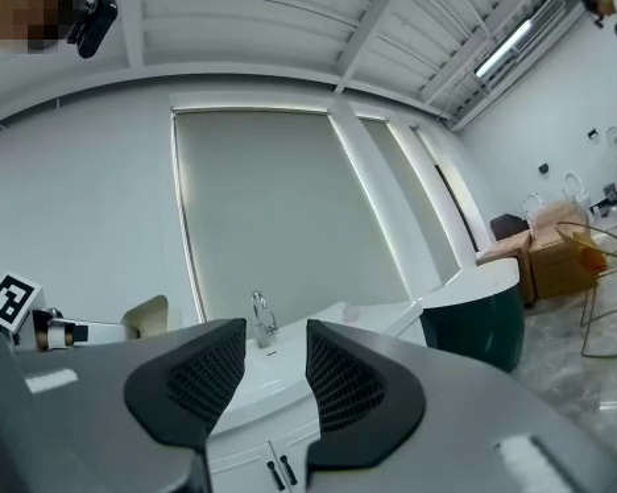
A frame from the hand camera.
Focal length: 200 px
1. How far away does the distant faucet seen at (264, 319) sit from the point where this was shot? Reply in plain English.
By my estimate, the distant faucet seen at (264, 319) is 2.9ft from the camera.
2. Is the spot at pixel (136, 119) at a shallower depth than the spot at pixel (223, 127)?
Yes
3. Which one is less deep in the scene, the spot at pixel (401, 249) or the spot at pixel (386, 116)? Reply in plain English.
The spot at pixel (401, 249) and the spot at pixel (386, 116) differ in depth, and the closer of them is the spot at pixel (401, 249).
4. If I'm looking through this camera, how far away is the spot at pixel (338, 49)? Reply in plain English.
Seen from the camera, the spot at pixel (338, 49) lies at a depth of 4.8ft.
